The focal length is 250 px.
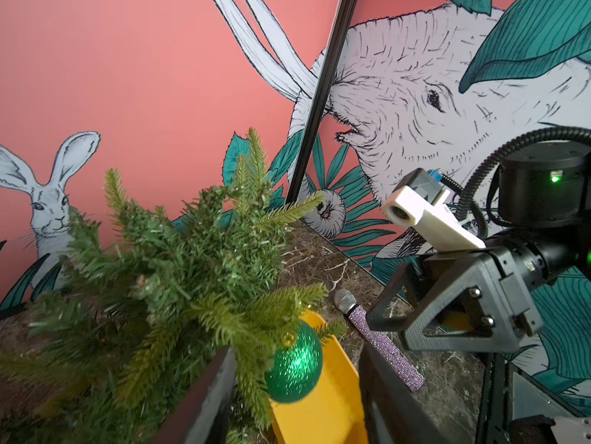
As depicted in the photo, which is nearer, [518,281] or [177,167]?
[518,281]

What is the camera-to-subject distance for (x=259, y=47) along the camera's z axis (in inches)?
22.99

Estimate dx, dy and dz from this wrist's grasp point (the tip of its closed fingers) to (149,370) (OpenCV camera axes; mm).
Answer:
(-81, 29, 42)

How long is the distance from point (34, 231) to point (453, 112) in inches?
34.69

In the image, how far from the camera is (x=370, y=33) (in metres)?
0.659

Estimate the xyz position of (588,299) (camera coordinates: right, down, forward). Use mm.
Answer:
(611, 150, 520)

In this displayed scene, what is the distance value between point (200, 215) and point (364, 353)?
0.135 metres

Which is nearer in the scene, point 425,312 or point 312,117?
point 425,312

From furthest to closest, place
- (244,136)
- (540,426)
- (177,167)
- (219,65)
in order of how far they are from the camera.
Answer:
(244,136)
(177,167)
(219,65)
(540,426)

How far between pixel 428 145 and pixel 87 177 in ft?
2.474

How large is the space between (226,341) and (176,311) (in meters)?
0.041

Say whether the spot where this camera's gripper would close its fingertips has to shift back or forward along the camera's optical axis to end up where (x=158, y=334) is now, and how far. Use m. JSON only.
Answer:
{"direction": "forward", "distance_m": 0.054}

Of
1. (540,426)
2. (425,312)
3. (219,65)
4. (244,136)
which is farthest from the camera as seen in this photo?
(244,136)

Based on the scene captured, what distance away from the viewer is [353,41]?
69.6 centimetres

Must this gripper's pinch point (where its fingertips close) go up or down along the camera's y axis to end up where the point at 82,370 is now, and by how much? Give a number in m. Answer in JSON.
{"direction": "down", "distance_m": 0.056}

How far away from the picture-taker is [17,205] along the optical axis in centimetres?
40.1

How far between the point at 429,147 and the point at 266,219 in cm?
56.6

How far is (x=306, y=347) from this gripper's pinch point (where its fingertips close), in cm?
9.6

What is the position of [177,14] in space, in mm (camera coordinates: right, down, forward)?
(-212, -348, 435)

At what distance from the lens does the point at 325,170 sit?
2.845ft

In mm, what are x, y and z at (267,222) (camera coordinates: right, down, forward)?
(-27, 0, 245)

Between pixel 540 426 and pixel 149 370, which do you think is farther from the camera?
pixel 540 426

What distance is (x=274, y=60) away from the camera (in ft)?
2.069

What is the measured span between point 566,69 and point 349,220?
575mm

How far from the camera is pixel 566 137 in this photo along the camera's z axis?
0.204 m

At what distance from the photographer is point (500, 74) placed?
0.507 meters

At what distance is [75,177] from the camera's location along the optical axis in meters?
0.441
